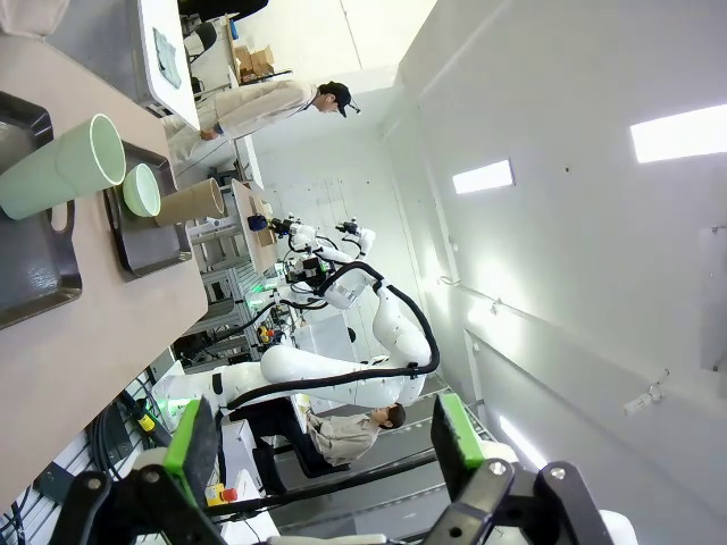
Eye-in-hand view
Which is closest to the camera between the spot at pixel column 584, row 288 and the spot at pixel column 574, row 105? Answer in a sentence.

Measured from the camera, the closer of the spot at pixel column 584, row 288 and the spot at pixel column 574, row 105 is the spot at pixel column 574, row 105.

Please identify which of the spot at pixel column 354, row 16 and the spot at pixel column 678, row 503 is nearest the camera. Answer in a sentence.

From the camera's viewpoint, the closer of the spot at pixel column 354, row 16 and the spot at pixel column 678, row 503 is the spot at pixel column 678, row 503.

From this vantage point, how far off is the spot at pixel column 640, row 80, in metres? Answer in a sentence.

The range from the camera to the spot at pixel column 640, row 80 is 1.31 meters.

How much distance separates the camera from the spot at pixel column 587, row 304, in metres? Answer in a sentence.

By my estimate, the spot at pixel column 587, row 304 is 2.15 meters from the camera.

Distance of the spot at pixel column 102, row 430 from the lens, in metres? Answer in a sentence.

The spot at pixel column 102, row 430 lies at roughly 0.65 meters from the camera.

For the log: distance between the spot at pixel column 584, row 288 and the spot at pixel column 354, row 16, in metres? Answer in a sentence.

From the spot at pixel column 584, row 288 to the spot at pixel column 354, row 16 it is 3.58 meters.

